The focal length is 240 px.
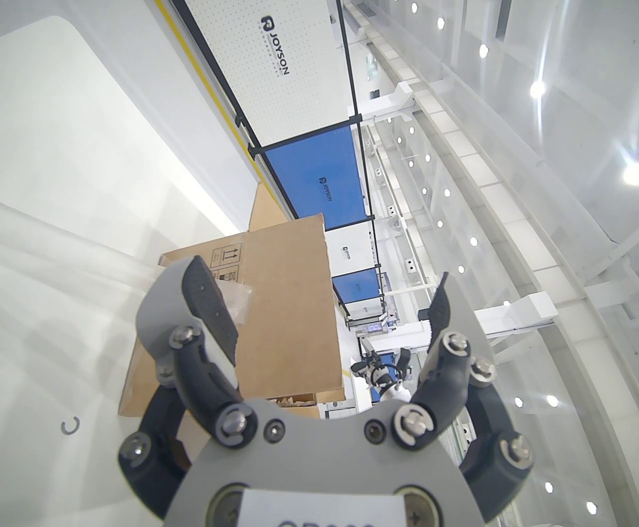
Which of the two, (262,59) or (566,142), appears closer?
(262,59)

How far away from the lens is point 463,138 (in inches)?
223.28

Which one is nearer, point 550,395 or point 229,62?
point 229,62

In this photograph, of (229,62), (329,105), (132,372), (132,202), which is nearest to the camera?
(132,372)

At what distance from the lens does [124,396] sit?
27.8cm

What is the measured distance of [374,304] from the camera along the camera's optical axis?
5396 mm

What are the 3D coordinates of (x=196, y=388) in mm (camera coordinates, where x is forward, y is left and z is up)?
(70, 39, -37)

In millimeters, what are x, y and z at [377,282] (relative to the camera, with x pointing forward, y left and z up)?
(4648, -989, -374)

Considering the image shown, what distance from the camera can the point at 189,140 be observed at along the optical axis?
1509 mm

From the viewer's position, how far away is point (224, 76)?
73.70 inches

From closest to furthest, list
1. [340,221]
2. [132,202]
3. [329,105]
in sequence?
1. [132,202]
2. [329,105]
3. [340,221]

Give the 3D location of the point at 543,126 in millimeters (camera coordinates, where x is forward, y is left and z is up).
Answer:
(3886, -3826, 2420)

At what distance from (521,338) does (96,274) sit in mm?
6690

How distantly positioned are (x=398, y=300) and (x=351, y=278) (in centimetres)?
263.9

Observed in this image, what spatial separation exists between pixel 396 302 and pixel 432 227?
8.496 ft

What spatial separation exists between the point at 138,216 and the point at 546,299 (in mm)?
5809

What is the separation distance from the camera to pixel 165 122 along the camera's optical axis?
4.298 feet

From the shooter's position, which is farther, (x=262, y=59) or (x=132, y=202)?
(x=262, y=59)

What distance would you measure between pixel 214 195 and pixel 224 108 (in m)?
0.942

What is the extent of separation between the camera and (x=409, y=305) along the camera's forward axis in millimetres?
6504

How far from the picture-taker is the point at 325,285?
28.5cm

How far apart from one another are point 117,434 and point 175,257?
0.241 m

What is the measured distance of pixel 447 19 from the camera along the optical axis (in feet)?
16.690
